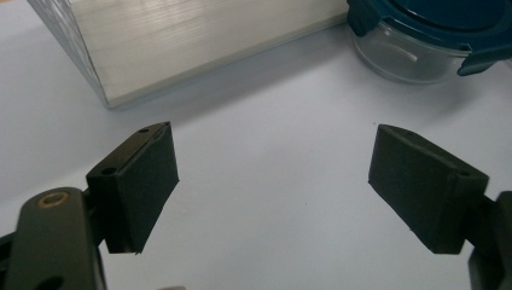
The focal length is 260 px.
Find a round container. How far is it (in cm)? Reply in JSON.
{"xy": [406, 59], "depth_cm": 24.7}
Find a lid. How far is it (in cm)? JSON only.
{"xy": [464, 25], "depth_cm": 21.3}
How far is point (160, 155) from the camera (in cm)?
9.3
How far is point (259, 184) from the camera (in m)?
0.208
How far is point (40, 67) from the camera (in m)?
0.254
